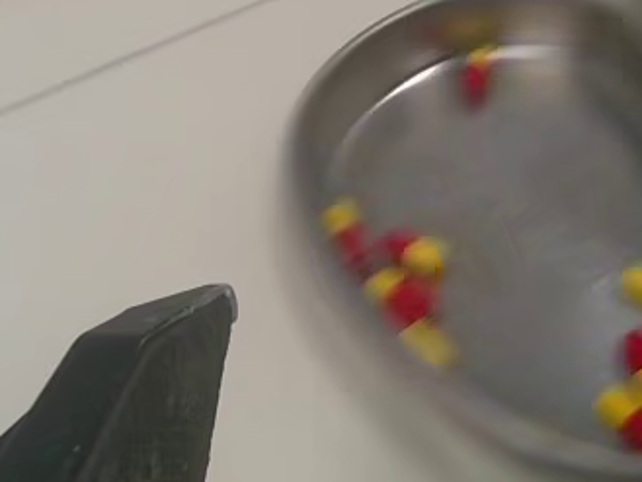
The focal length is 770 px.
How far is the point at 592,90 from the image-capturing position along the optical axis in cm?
22.2

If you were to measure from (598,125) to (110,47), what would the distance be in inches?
8.11

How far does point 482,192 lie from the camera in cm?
21.1

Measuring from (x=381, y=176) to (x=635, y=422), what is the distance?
10.6 cm

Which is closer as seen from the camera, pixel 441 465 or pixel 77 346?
pixel 77 346

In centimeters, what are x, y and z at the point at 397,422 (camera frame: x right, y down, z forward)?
(1.8, 4.2, 17.7)

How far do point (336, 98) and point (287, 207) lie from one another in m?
0.036

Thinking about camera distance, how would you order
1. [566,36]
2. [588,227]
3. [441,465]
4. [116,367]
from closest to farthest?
[116,367], [441,465], [588,227], [566,36]

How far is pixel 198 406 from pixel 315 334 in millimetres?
111

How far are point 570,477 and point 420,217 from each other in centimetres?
8.5

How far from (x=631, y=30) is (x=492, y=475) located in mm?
128

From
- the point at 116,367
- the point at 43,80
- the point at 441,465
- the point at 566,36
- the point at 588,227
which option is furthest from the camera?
the point at 43,80

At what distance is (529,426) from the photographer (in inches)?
5.83

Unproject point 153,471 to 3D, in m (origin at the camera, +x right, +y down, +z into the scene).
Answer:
(-0.016, 0.022, 0.076)

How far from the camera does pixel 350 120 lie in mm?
240

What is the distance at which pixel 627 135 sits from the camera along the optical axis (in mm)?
208

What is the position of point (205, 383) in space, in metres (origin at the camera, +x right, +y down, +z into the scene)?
(-0.013, 0.017, 0.094)

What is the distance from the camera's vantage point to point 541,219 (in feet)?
0.653

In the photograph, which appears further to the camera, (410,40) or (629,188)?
(410,40)

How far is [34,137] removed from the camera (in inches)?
11.79

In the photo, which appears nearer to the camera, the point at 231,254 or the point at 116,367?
the point at 116,367

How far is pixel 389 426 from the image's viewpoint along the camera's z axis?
6.94 inches

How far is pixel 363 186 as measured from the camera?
22.7 centimetres
